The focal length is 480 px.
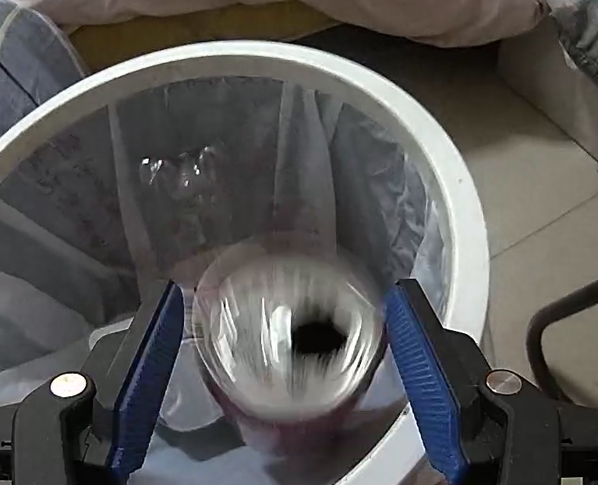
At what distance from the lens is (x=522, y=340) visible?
2.049 feet

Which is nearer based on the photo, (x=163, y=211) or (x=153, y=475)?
(x=153, y=475)

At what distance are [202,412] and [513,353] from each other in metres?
0.53

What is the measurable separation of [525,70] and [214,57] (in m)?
0.82

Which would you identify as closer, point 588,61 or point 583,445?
point 583,445

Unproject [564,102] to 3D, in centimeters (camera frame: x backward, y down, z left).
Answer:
(-78.0, -24.7, -50.4)

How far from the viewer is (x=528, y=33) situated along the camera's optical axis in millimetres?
775

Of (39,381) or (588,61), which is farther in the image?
(588,61)

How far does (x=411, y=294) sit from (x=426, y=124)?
0.291 ft

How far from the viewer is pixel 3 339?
203mm

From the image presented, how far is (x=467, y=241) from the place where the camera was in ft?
0.47

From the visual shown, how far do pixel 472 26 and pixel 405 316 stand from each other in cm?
73.1

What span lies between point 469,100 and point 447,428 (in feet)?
3.07

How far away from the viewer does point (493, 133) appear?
848 mm

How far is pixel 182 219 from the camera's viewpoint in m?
0.28

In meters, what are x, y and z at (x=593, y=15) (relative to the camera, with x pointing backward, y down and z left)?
(-0.298, -0.170, -0.238)

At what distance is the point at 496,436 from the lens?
74mm

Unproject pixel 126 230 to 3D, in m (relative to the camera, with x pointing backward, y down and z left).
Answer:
(-0.286, -0.005, 0.107)

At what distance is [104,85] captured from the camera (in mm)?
229

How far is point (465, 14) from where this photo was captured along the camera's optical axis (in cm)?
66.7

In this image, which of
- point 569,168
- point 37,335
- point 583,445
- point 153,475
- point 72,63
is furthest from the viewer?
point 569,168

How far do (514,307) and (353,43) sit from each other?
0.53 metres

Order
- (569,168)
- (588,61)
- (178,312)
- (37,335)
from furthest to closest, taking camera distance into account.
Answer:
(569,168)
(588,61)
(37,335)
(178,312)
